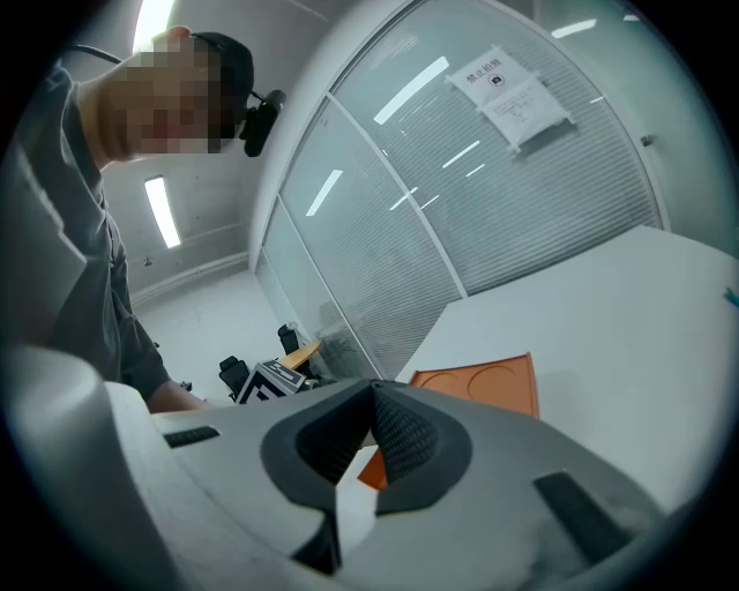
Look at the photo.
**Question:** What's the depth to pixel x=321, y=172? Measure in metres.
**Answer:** Somewhere near 1.141 m.

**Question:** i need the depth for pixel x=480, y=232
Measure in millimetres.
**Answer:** Approximately 713 mm.

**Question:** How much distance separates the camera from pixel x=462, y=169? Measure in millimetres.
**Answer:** 644 mm.

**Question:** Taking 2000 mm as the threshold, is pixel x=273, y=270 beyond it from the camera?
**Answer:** Yes

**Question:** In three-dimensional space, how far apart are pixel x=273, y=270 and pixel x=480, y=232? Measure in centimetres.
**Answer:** The distance is about 262.1 cm.

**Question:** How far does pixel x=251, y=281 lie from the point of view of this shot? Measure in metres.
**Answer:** It's about 3.210 m away.

